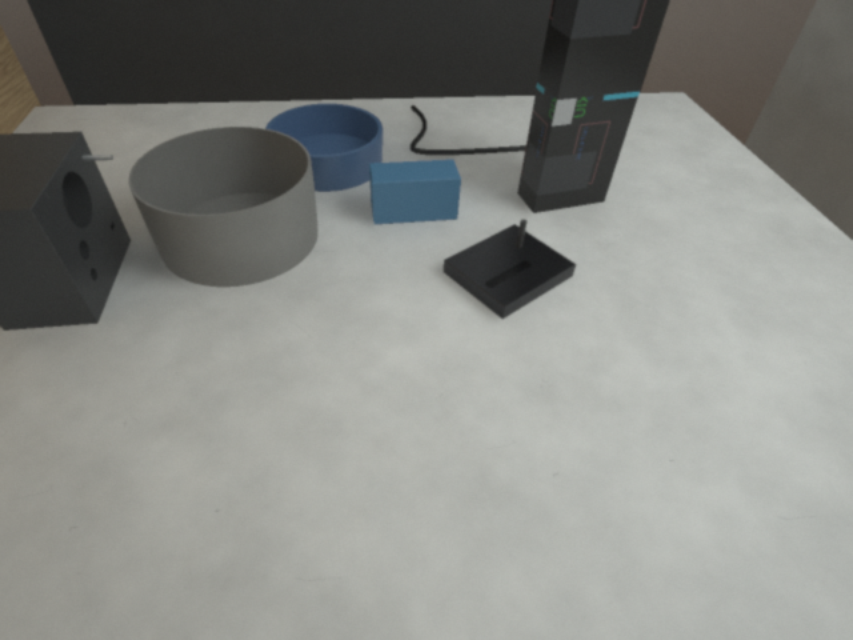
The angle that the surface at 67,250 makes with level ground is 90°.
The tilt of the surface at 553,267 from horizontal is 1°.
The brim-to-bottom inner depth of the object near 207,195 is 0.069 m.
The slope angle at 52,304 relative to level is 90°.
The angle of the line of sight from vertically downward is 44°.
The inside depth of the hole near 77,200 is 0.018 m.
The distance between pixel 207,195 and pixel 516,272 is 0.314 m.
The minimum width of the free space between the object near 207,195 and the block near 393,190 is 0.052 m.
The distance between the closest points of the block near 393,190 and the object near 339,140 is 0.035 m.
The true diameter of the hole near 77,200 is 0.042 m.
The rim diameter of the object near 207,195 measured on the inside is 0.141 m.
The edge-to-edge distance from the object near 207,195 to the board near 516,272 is 0.122 m.
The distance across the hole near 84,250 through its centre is 0.015 m.
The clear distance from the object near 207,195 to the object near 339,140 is 0.019 m.
